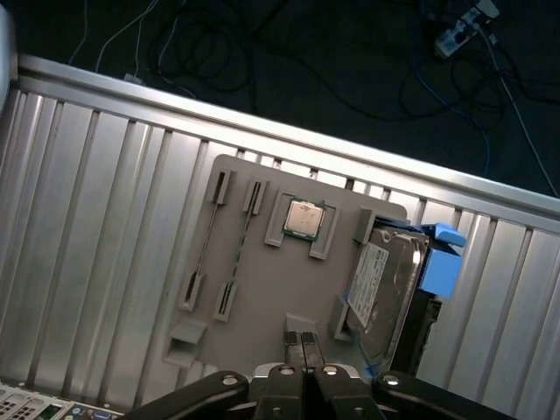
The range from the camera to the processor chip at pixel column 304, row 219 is 13.6 inches.
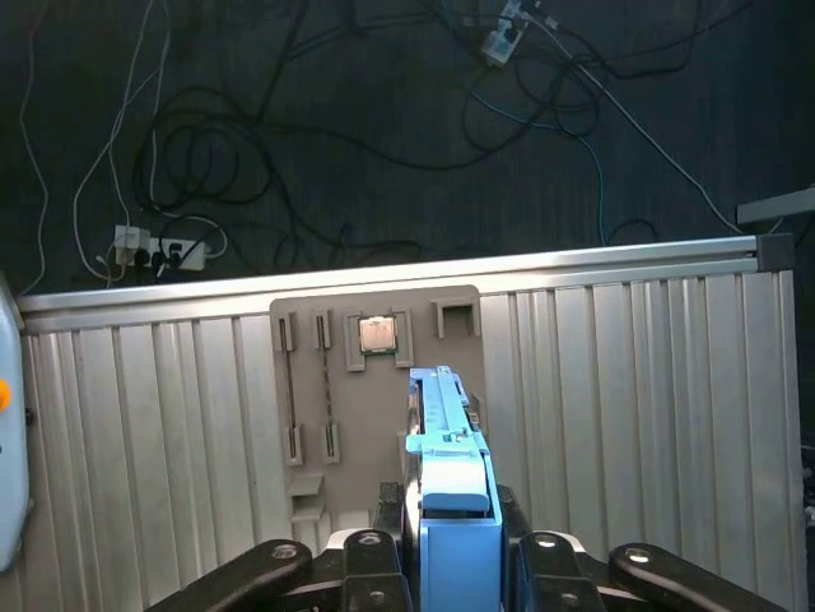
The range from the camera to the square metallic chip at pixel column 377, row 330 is 19.2 inches.
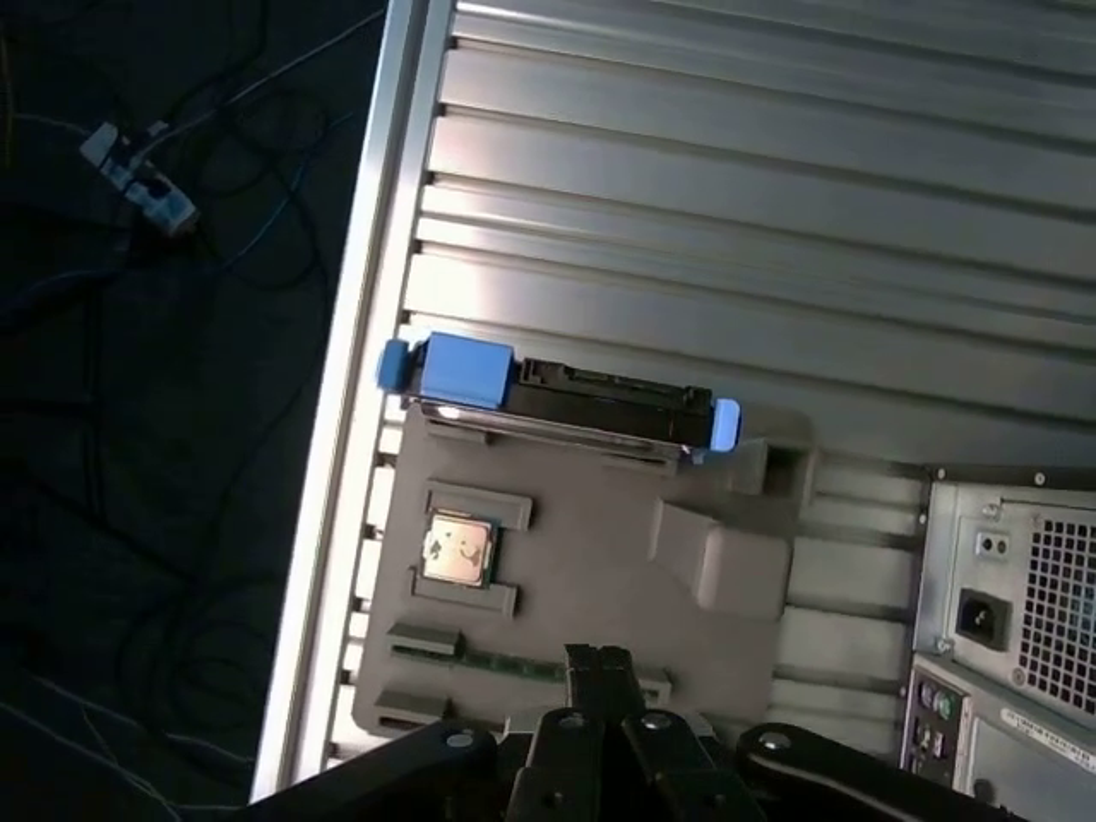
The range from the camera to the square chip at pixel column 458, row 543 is 13.7 inches.
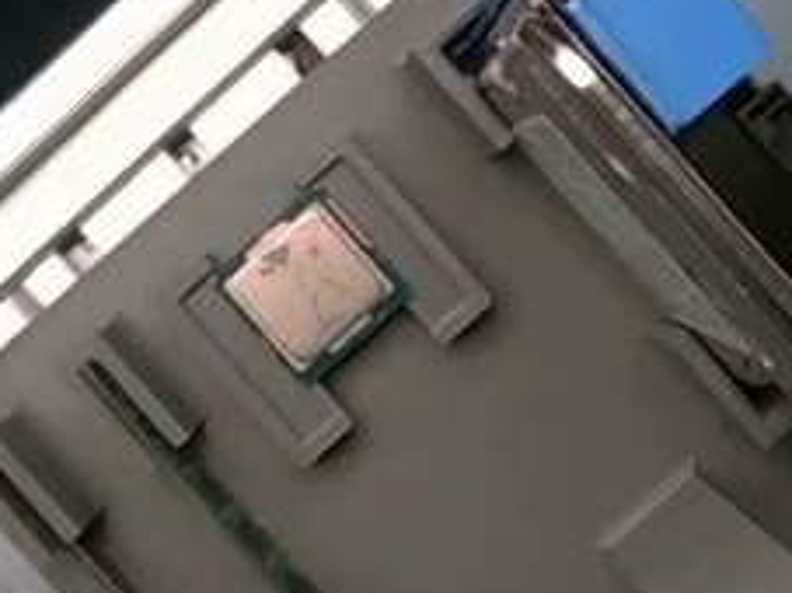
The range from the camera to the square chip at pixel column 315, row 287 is 13.7 inches.
